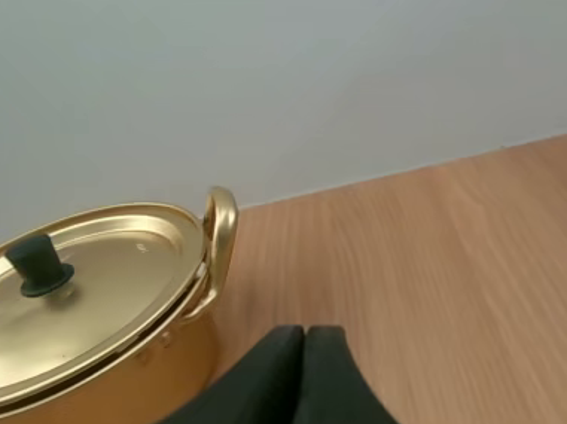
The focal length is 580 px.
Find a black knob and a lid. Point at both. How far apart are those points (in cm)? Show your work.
Black knob: at (34, 258), depth ~ 28.7 cm
Lid: at (60, 298), depth ~ 28.9 cm
Difference in the image plane ~ 2.3 cm
Depth difference = 28.9 - 28.7 = 0.2 cm
Distance = sqrt(difference in the image plane**2 + depth difference**2) = sqrt(2.3**2 + 0.2**2) = 2.3 cm
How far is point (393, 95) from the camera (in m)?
0.468
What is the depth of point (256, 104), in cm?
46.2
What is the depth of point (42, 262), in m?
0.289
